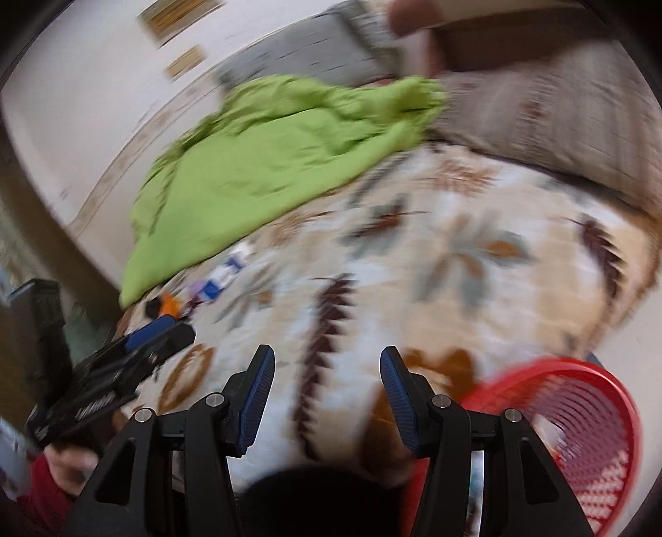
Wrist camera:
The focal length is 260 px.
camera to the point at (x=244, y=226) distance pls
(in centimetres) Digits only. 64.9
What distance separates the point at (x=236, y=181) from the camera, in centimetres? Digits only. 68.1
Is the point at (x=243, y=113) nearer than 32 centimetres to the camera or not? nope
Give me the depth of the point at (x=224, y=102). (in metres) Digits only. 0.716
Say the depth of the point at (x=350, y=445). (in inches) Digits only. 8.0
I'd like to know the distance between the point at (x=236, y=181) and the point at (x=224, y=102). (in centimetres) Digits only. 40.1
